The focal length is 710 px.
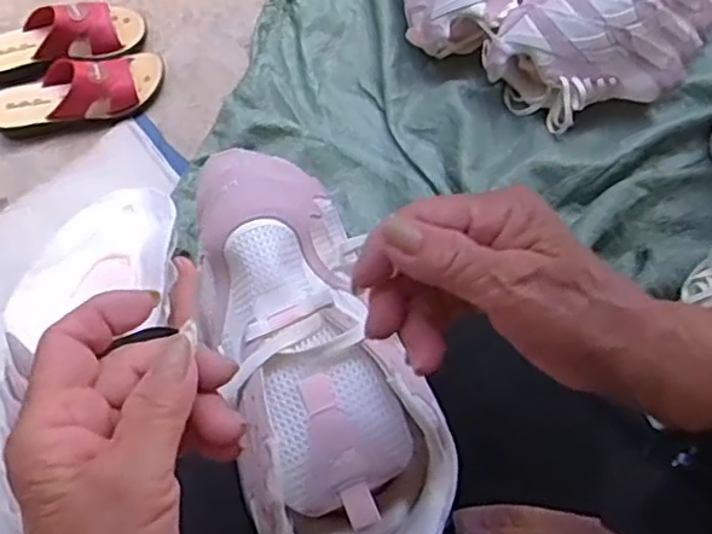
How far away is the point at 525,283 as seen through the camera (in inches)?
10.49

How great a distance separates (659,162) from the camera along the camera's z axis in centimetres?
95.0

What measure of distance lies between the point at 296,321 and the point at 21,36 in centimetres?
78.3

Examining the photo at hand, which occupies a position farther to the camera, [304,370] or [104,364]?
[304,370]

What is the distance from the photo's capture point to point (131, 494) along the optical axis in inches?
9.38

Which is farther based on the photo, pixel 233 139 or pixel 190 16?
pixel 190 16

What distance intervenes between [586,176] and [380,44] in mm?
341

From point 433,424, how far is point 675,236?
0.636 meters

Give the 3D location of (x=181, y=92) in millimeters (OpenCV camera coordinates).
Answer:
(-247, -250, 981)

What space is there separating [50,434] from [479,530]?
0.276 meters

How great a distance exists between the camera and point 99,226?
778mm

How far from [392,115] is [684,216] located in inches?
15.81

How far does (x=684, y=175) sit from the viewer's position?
93.9 centimetres

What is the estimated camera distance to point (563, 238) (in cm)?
27.3

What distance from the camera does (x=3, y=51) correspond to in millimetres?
958

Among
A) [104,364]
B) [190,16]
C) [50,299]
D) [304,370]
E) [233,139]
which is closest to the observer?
[104,364]

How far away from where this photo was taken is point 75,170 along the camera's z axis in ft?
3.052

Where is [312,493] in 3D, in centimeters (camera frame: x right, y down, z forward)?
(-2.4, 12.1, 41.0)

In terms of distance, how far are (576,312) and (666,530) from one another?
0.321ft

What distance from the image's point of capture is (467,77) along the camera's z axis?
98.5 cm

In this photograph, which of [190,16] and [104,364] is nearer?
[104,364]

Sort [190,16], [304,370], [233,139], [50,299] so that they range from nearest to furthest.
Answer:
1. [304,370]
2. [50,299]
3. [233,139]
4. [190,16]

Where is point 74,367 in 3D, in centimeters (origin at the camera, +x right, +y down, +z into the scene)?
(-10.5, 3.6, 27.1)
